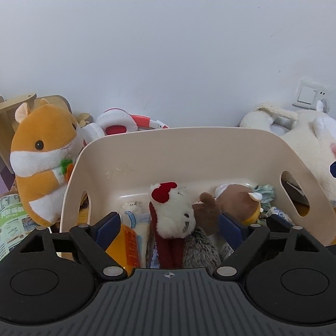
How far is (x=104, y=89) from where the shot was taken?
1.213ft

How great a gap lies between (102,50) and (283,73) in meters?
0.43

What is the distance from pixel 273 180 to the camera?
0.954 ft

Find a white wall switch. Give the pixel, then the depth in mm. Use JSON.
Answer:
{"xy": [306, 93], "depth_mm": 433}

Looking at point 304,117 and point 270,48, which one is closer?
point 304,117

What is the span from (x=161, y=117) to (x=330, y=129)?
377 millimetres

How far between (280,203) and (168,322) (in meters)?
0.30

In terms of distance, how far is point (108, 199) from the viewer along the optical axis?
29.6 cm

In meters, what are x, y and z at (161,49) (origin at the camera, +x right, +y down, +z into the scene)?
(-0.013, -0.234, 0.331)

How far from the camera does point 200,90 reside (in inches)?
16.01

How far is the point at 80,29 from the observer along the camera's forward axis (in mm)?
267

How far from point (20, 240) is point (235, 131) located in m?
0.37

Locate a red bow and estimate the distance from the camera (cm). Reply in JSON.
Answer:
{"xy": [162, 193], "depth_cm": 22.9}

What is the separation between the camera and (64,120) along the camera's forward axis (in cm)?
21.7

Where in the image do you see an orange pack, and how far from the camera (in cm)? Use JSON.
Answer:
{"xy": [121, 245], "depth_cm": 18.4}

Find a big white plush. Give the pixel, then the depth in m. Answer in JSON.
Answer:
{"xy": [326, 155], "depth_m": 0.242}

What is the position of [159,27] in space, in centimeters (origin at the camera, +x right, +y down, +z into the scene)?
(-1.7, -26.8, 29.7)

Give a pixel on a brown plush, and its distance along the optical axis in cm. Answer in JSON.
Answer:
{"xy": [235, 204], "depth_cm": 23.1}

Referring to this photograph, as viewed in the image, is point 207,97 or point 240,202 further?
point 207,97

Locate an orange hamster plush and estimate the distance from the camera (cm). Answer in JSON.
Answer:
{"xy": [41, 160], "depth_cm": 19.7}

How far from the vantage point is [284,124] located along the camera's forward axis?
0.39m

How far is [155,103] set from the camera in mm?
413

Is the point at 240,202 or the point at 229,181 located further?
the point at 229,181
